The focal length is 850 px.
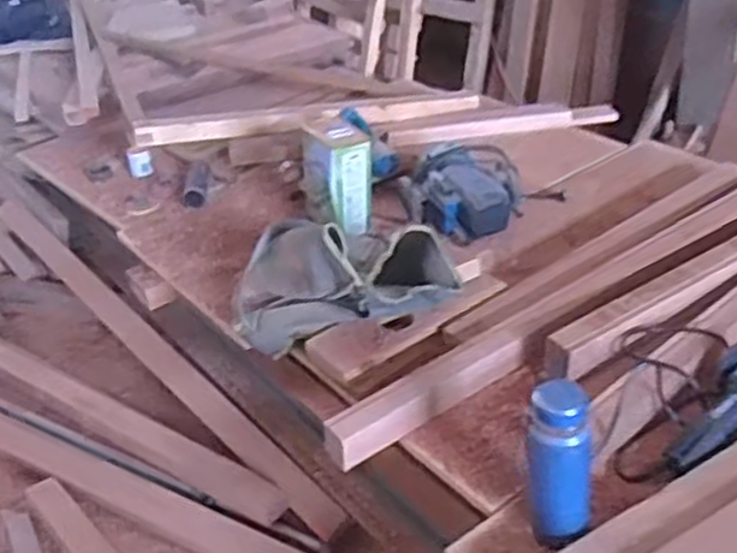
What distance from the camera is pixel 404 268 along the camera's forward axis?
5.081 feet

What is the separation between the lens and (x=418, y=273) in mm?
1556

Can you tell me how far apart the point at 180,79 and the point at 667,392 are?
1.913m

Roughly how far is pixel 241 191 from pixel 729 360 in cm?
118.9

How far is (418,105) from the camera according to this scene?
2.433 meters

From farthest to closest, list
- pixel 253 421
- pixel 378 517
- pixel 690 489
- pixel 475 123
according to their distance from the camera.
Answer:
pixel 475 123, pixel 253 421, pixel 378 517, pixel 690 489

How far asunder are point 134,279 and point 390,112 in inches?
33.62

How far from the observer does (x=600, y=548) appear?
1.175 meters

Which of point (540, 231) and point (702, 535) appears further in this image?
point (540, 231)

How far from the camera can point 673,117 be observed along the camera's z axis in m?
2.761

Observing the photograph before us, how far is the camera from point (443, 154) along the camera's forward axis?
2.054m

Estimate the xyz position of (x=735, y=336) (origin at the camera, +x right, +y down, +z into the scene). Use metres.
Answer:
(0.674, 0.110, 1.594)

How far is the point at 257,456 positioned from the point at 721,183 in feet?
4.013

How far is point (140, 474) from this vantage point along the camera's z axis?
2.052m

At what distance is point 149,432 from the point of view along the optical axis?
215.6 cm

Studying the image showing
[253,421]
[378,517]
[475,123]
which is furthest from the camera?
[475,123]

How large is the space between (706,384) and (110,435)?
56.93 inches

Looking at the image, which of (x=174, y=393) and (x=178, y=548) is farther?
(x=174, y=393)

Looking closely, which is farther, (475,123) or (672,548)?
(475,123)

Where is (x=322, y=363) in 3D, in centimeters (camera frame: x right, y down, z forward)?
(-8.5, 16.0, 155.9)

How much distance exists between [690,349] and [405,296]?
495 mm

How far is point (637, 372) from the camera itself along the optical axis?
1.397 m

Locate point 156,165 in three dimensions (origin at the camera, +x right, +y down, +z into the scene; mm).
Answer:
(-589, -309, 2354)
